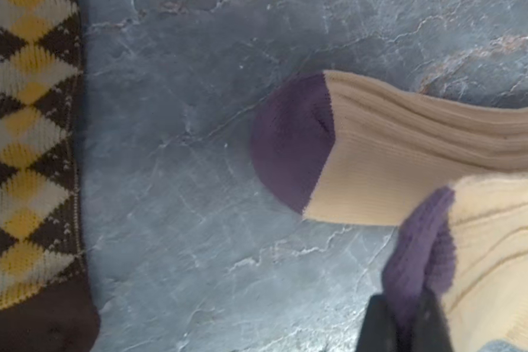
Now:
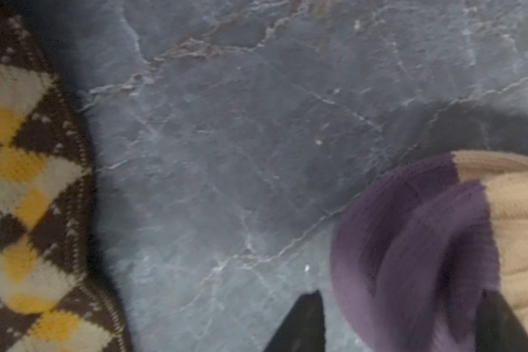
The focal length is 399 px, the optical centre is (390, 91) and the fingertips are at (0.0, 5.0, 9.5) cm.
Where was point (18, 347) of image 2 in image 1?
out of view
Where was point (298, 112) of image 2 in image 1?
[231, 49]
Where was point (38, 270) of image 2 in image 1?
[39, 124]
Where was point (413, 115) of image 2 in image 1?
[296, 56]
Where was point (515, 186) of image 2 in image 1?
[355, 87]
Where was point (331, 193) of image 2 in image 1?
[246, 97]
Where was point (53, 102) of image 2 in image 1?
[73, 22]
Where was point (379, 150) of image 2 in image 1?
[276, 73]
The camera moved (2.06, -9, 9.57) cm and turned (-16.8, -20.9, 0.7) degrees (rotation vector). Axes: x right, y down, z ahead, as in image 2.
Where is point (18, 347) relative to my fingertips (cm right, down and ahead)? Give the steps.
Match in image 1: out of view, so can't triangulate
Estimated depth ≈ 12.6 cm
Right of the camera ≈ -11.8 cm
Down from the camera ≈ 7.6 cm
From the fingertips = (right, down, depth) - fingertips = (-11.8, 7.6, 12.6) - (0.0, 5.0, 9.5) = (-11.8, 2.6, 3.1) cm
Between the fingers? no
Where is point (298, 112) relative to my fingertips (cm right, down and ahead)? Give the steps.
Match in image 1: (231, 49)
Lens distortion: small
Corrected for the turn = (231, 49) rotated by (16.8, 20.9, -0.7) degrees = (378, -69)
Disparity in y = -69 - 112 = -181 px
Pixels from centre = -69 - 91 = -160 px
Depth = (focal length · move down - pixels from centre · move ahead) / disparity = (399 · (-9) - (-160) · 9.57) / (-181) = (-3591 - (-1531.2)) / (-181) = -2059.8 / (-181) = 11.4 cm
Right of the camera = (x - centre x) · depth / focal length = (298 - 390) · 11.4 / 399 = -2.6 cm
Down from the camera = (y - centre y) · depth / focal length = (112 - 91) · 11.4 / 399 = 0.6 cm
From the fingertips = (right, down, depth) - fingertips = (-2.6, 0.6, 11.4) - (0.0, 5.0, 9.5) = (-2.6, -4.4, 1.9) cm
Between the fingers? no
